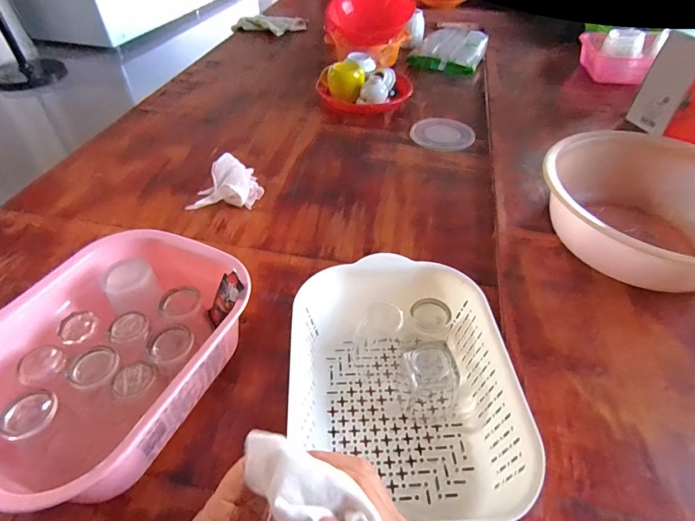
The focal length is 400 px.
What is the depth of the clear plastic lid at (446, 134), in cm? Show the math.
Opposite edges: (409, 130), (475, 139)
Actual size: about 15.6 cm
Apparent size = sqrt((475 - 409)^2 + (139 - 130)^2) = 67 px
Depth = focal length * actual size / apparent size = 400 * 15.6 / 67 = 93.1 cm
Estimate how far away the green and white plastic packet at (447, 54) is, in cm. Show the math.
Opposite edges: (412, 50), (480, 63)
Actual size: about 21.3 cm
Apparent size = sqrt((480 - 412)^2 + (63 - 50)^2) = 69 px
Depth = focal length * actual size / apparent size = 400 * 21.3 / 69 = 123.5 cm
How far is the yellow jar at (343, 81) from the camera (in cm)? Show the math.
Opposite edges: (346, 60), (346, 102)
Actual size: about 11.1 cm
Apparent size = 102 - 60 = 42 px
Depth = focal length * actual size / apparent size = 400 * 11.1 / 42 = 105.7 cm
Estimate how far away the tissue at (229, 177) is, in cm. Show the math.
Opposite edges: (185, 208), (264, 190)
Actual size: about 15.5 cm
Apparent size = sqrt((264 - 185)^2 + (208 - 190)^2) = 81 px
Depth = focal length * actual size / apparent size = 400 * 15.5 / 81 = 76.5 cm
